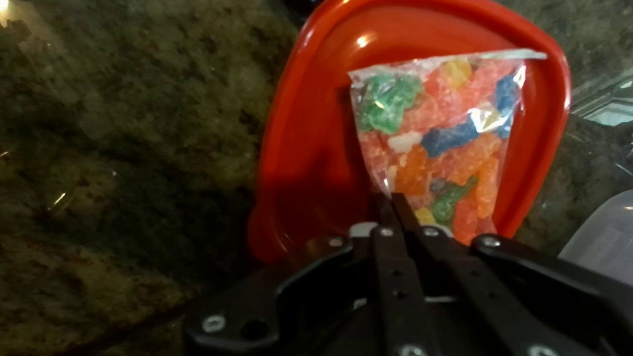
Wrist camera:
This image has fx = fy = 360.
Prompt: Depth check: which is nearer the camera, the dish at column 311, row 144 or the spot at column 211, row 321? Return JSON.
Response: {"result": "spot at column 211, row 321"}

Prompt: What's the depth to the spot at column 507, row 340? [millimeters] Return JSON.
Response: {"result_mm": 72}

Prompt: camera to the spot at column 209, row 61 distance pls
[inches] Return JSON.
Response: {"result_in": 6.6}

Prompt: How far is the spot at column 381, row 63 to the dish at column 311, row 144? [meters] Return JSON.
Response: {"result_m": 0.050}

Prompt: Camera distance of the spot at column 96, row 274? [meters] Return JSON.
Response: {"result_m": 0.193}

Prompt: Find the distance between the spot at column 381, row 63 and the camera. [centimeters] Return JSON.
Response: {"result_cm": 17.0}

